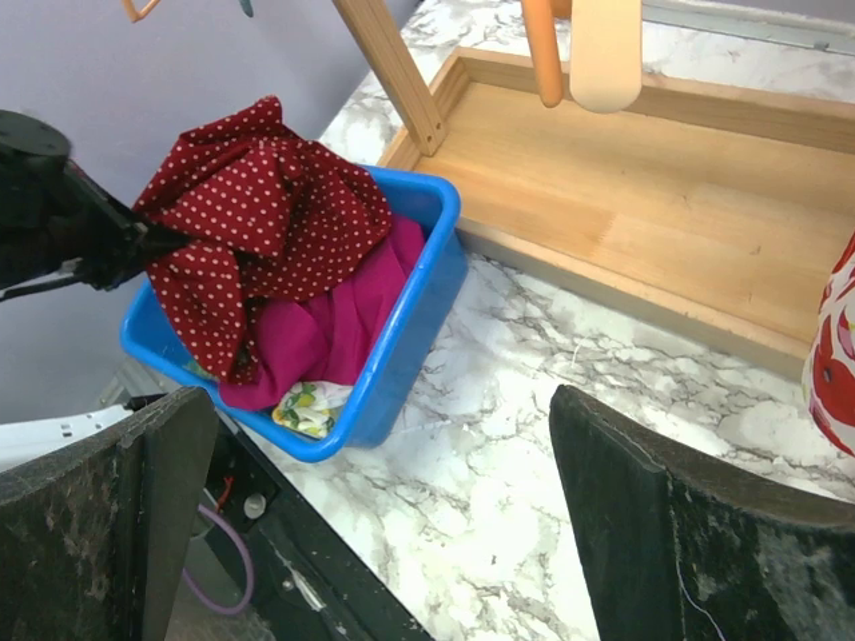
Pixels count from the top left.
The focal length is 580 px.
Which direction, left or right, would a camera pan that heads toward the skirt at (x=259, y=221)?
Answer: left
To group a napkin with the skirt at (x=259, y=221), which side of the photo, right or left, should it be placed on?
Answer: left
